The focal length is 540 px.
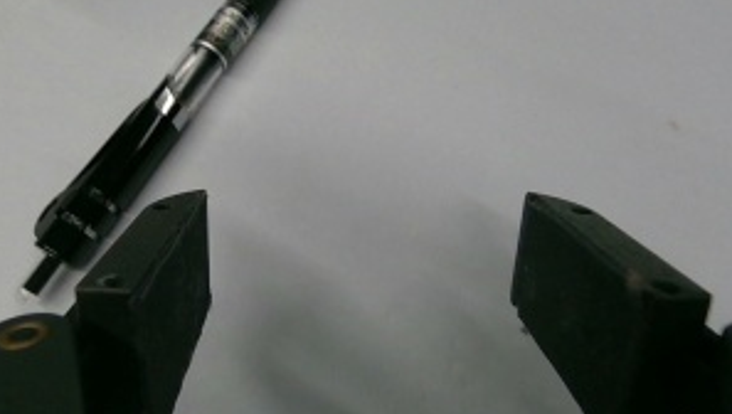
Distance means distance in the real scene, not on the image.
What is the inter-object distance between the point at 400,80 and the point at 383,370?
78 millimetres

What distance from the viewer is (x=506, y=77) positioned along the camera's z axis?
151 mm

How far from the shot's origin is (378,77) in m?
0.15

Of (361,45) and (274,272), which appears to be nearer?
(274,272)

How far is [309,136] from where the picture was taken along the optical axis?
0.14 metres

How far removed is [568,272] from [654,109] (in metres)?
0.09

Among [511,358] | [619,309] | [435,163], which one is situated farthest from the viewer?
[435,163]

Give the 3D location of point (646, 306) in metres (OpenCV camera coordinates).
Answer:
(0.034, 0.012, 0.069)

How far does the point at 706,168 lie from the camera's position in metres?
0.14

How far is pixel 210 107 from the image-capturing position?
0.14 m

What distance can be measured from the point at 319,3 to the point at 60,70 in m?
0.08

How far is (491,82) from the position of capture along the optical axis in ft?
0.49

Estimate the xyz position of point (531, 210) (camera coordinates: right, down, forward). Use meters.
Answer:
(0.028, 0.001, 0.094)

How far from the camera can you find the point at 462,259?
0.415 ft

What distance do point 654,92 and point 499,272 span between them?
0.07 metres

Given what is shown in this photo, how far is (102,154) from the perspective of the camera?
126 mm

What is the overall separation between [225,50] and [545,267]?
10.2cm

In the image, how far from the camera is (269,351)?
0.12 m

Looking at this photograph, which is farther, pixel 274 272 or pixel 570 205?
pixel 274 272

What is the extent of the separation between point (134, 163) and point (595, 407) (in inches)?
4.25

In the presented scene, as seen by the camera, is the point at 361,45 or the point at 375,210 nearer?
the point at 375,210

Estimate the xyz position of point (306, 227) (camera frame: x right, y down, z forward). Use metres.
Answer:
(-0.015, 0.005, 0.129)

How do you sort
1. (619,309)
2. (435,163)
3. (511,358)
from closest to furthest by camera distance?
(619,309)
(511,358)
(435,163)
